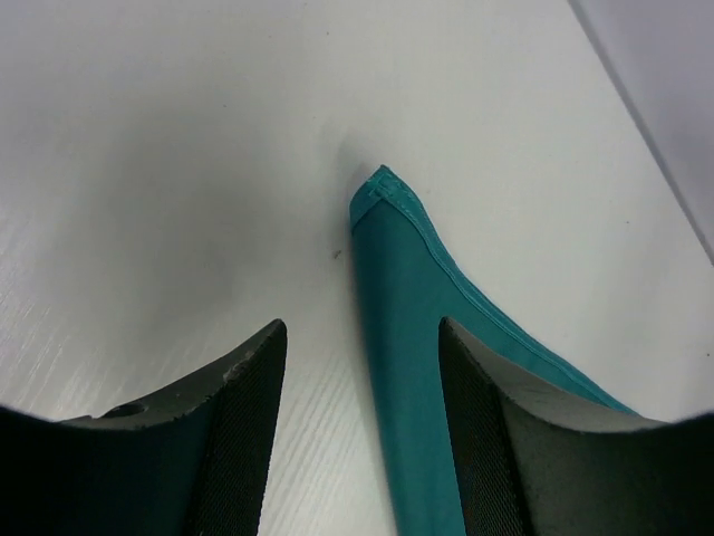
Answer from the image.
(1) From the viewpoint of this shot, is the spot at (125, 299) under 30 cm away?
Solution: yes
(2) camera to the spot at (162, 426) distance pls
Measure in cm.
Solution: around 6 cm
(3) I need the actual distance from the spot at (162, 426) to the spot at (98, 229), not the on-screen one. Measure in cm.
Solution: around 9 cm
